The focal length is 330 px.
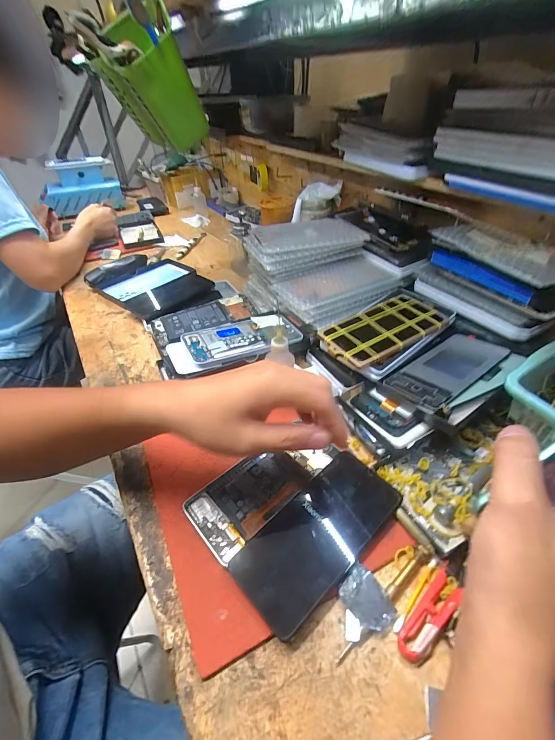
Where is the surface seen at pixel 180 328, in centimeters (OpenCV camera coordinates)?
(-14.9, -6.5, 50.8)

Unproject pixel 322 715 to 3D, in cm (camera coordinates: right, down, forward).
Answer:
(2.9, 22.6, 21.5)

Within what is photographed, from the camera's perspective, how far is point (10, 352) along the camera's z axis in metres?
0.700

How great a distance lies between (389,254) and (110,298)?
0.501 meters

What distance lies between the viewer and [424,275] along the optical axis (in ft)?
1.593

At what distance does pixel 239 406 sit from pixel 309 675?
194mm

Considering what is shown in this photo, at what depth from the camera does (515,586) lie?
0.168m

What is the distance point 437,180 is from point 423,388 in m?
0.293

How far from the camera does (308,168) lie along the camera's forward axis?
2.353 feet

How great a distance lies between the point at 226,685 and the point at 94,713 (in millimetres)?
227

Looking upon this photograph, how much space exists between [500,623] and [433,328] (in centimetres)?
32.8

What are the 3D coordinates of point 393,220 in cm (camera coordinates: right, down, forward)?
(18.3, -23.5, 51.6)

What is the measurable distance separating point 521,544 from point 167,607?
9.85 inches

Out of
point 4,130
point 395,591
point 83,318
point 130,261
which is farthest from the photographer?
point 4,130

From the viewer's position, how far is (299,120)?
2.255 feet

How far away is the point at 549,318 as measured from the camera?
377 millimetres

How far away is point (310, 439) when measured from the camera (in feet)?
0.832

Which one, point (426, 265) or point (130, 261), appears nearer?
point (426, 265)

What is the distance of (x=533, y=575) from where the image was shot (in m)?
0.166

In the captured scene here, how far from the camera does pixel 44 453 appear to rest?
296 mm

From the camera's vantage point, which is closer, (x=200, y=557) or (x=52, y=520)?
(x=200, y=557)

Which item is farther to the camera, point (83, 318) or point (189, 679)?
point (83, 318)

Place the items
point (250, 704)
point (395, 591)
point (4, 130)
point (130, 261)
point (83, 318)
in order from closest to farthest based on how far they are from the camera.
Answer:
1. point (250, 704)
2. point (395, 591)
3. point (83, 318)
4. point (130, 261)
5. point (4, 130)
